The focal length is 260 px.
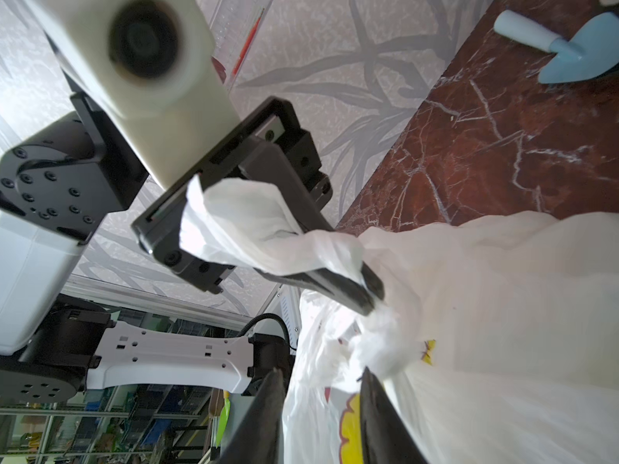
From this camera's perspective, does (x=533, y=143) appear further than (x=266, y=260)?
Yes

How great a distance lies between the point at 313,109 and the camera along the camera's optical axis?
54.4 centimetres

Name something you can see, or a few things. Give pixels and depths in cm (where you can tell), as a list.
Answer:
- twisted white handle [277,236]: 10.1 cm
- small bunched knot [377,346]

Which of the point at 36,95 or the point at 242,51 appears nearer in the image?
the point at 242,51

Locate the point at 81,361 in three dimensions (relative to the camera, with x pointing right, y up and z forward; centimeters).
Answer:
(-25.8, -13.7, 30.5)

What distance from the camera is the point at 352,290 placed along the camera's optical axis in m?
0.099

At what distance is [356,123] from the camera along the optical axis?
57.3 centimetres

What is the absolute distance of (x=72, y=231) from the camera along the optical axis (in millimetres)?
196

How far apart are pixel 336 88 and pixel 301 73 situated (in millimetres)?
76

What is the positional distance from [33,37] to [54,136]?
41.7 centimetres

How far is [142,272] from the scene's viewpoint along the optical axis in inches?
26.37

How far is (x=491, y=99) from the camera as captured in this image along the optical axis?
37.6 cm

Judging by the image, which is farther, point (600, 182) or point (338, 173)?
point (338, 173)

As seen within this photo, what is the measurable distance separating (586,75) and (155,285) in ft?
2.839

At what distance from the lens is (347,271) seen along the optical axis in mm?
96

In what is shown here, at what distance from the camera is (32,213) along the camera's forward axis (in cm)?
18.2

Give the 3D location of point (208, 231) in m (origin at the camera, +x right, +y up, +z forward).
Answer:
(-0.035, 0.000, 0.092)

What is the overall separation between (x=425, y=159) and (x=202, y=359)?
1.503ft
